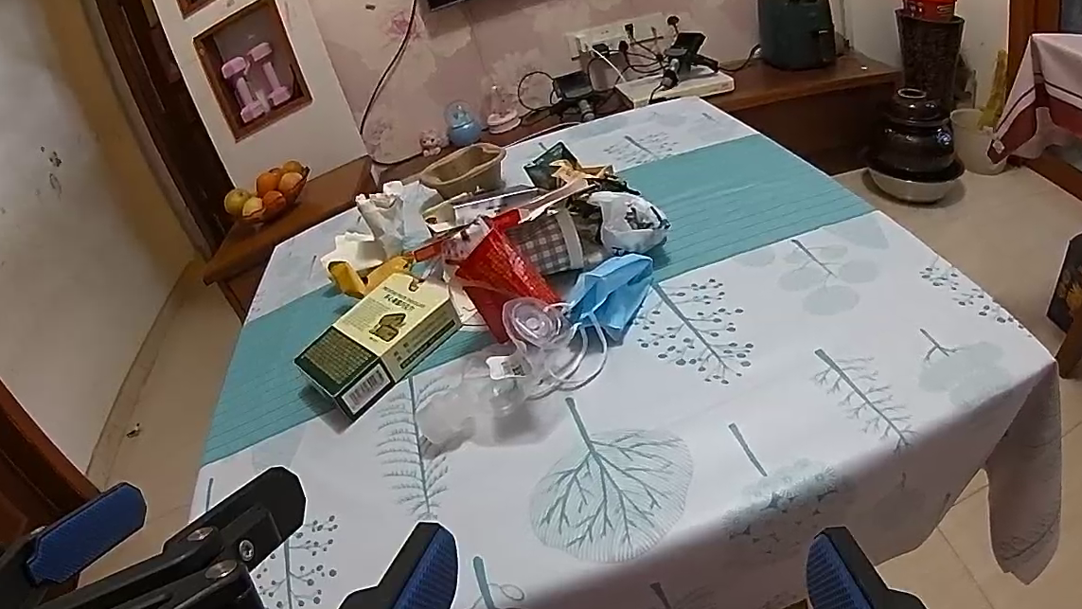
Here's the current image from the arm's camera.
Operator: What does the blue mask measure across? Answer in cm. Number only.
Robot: 5.4
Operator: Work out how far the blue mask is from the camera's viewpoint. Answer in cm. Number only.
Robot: 46.2
